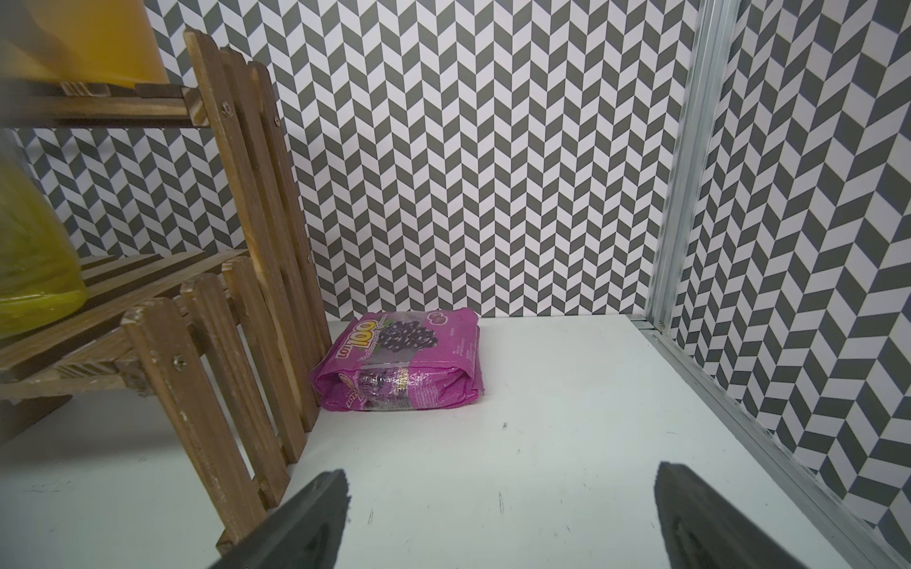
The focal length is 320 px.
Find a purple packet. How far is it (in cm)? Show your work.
Pixel: (399, 364)
Edges: (318, 364), (478, 358)
Size in the image = sqrt((478 - 318)^2 + (364 - 358)^2) = 160 px
True size ≈ 16.7 cm
Depth = focal length * true size / size in the image = 320 * 16.7 / 160 = 33.4 cm
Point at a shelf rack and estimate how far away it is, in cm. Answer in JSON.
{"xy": [237, 315], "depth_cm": 22.1}
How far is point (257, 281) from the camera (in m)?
0.238
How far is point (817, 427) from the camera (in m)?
0.300
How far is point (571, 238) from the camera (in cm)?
51.2
